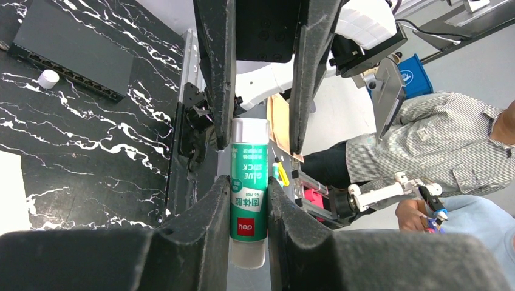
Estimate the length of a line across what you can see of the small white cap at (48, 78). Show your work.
True size ≈ 2.9 cm
Opposite edges: (42, 87), (53, 71)
Apparent size = sqrt((53 - 42)^2 + (87 - 71)^2) = 19 px
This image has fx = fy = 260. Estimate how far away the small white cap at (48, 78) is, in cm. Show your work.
Depth = focal length * true size / apparent size = 260 * 2.9 / 19 = 39.7 cm
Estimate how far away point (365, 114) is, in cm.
259.6
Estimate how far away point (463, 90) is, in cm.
236.6
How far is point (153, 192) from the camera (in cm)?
46.9
